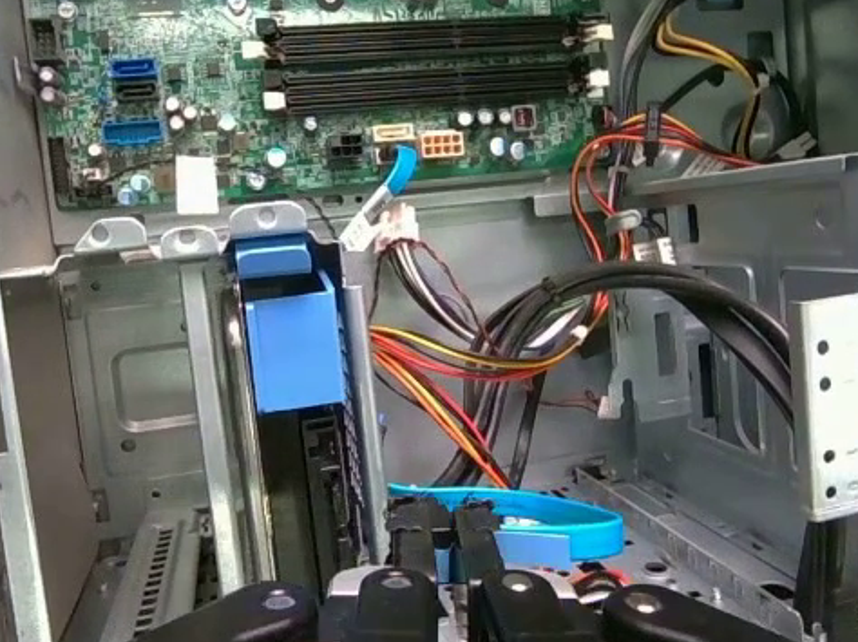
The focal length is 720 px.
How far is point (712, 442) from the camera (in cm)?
28.6
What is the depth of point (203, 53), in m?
0.291
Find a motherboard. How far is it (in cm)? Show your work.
Location: (279, 8)
Edges: (28, 19), (603, 19)
Size in the image = 603 - 28 = 575 px
Actual size ≈ 23.8 cm
Depth = focal length × actual size / size in the image = 720 × 23.8 / 575 = 29.8 cm
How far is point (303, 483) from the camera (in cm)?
17.1
